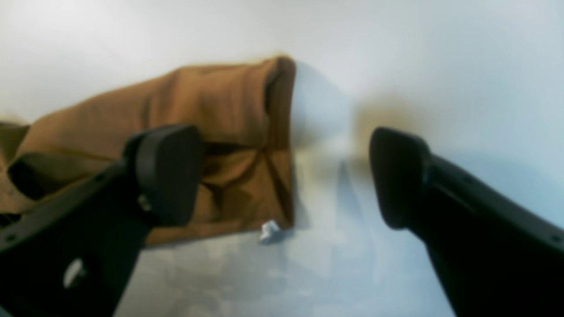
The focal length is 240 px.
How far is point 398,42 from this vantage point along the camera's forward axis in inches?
5.56

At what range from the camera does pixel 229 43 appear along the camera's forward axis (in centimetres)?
15.6

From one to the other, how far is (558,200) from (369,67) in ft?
0.459

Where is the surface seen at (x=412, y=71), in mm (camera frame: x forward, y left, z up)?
(143, -77, 52)

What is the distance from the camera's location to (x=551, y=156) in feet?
0.459

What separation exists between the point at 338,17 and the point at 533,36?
0.351ft

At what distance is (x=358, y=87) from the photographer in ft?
0.487

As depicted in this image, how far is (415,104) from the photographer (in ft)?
0.476

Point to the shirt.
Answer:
[212, 110]

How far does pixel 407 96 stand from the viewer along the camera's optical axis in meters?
0.145

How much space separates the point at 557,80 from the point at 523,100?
0.019 meters

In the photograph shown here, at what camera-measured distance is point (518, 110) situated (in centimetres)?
13.8

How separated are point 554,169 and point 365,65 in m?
0.128

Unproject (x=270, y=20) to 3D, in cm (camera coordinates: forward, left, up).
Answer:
(15.0, 0.7, 8.6)

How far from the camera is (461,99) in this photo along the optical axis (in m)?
0.141
